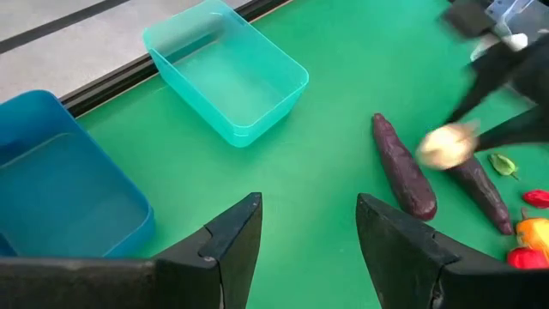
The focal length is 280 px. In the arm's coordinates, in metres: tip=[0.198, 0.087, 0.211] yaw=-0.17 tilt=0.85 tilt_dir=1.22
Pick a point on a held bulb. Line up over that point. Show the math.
Held bulb: pixel (446, 143)
Where the gripper would land: (248, 265)
Offset right in the picture ≈ 0.177 m
Offset up in the picture ≈ 0.101 m
Picture right, in the arm's axes = (cos(yaw), sin(yaw)) = (cos(-0.17), sin(-0.17)) = (0.986, -0.169)
Picture up, in the arm's axes = (-sin(yaw), cos(yaw)) = (0.169, 0.986)
Move = offset right * picture right + offset up * picture up = 0.177 * (0.986, -0.169) + 0.101 * (0.169, 0.986) = (0.192, 0.070) m
Target = tip + move = (0.198, 0.087) + (0.192, 0.070) = (0.390, 0.157) m
Distance to move = sqrt(0.192^2 + 0.070^2) = 0.204 m
Lined up already (within 0.02 m)? 0.204 >= 0.02, so no
